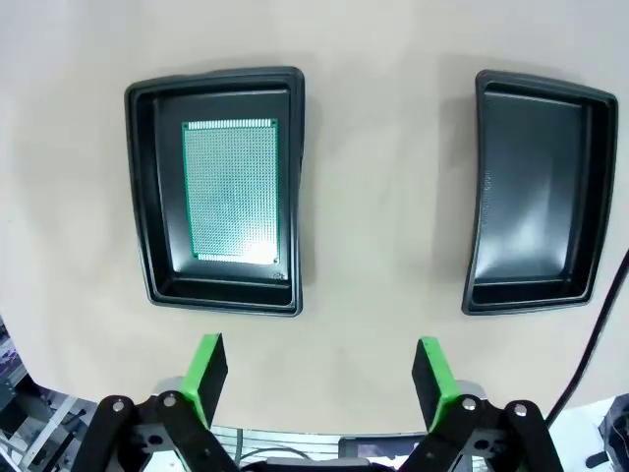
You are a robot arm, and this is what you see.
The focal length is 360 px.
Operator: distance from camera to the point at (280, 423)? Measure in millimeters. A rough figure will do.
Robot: 376mm
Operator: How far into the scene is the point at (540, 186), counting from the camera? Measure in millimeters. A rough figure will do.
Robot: 252mm
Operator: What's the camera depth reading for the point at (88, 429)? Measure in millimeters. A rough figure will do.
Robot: 76mm
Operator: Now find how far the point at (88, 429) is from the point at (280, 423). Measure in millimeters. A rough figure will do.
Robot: 340mm
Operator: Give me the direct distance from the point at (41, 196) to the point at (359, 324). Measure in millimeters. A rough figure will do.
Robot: 361mm
